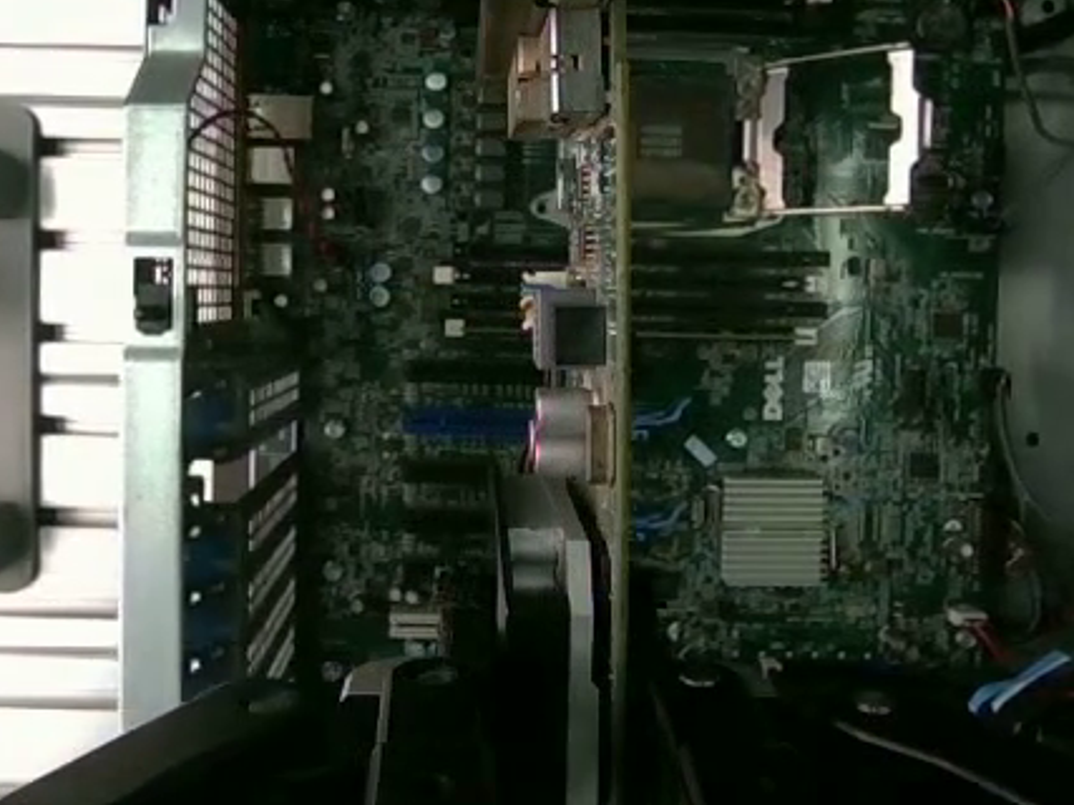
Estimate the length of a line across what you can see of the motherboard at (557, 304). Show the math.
Actual size: about 29.7 cm
Opposite edges: (276, 312), (995, 294)
Apparent size = sqrt((995 - 276)^2 + (312 - 294)^2) = 719 px
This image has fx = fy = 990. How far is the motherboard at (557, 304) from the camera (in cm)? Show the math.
Depth = focal length * actual size / apparent size = 990 * 29.7 / 719 = 40.9 cm
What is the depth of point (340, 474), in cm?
40.7
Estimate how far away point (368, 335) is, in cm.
40.6
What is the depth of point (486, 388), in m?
0.41
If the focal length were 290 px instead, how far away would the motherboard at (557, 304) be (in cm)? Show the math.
Depth = focal length * actual size / apparent size = 290 * 29.7 / 719 = 12.0 cm
